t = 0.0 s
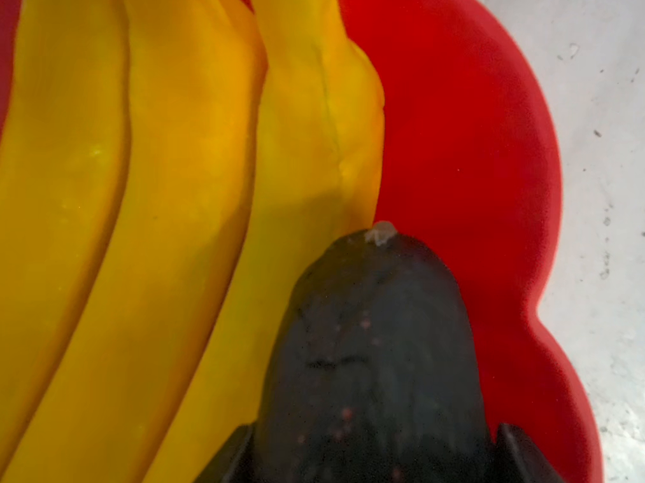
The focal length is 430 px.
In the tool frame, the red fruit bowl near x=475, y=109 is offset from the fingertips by 2.3 cm right, 6.2 cm up and 3.6 cm forward.
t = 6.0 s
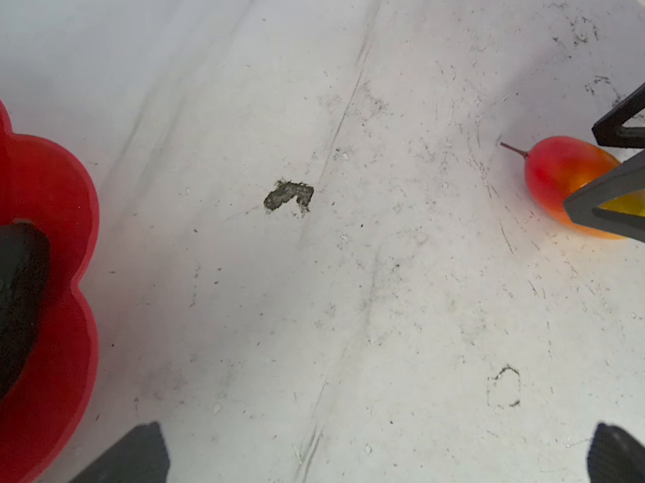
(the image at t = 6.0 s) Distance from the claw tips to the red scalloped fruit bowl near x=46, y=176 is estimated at 23.2 cm.
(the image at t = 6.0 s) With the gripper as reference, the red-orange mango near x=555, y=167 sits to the right.
